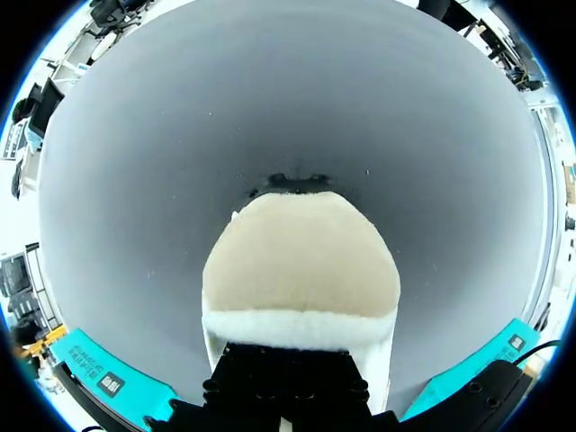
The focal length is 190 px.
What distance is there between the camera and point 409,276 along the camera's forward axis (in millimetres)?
143

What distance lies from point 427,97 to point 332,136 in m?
0.13

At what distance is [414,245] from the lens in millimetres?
140

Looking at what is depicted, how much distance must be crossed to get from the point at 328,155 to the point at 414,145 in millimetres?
84

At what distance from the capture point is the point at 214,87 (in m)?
0.14

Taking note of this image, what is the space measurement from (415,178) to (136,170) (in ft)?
0.87

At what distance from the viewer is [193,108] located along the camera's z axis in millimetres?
137

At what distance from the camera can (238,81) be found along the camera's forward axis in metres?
0.13

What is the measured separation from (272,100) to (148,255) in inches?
7.23

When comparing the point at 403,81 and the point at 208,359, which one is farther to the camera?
the point at 208,359

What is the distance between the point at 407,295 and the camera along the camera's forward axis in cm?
14.4

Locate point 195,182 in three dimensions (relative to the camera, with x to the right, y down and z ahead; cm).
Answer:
(-7.5, -3.2, 14.3)

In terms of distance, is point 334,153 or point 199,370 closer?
point 334,153

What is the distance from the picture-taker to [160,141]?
0.462 ft

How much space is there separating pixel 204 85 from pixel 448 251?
0.29 meters

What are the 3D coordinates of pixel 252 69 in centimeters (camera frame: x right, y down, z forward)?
(-3.1, -13.8, 13.2)

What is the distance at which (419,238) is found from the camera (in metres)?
0.14

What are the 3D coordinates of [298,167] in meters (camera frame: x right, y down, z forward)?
(0.009, -0.040, 0.139)

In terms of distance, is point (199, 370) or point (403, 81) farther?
point (199, 370)

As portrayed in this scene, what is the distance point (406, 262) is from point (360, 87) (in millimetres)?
161

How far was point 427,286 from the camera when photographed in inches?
5.62
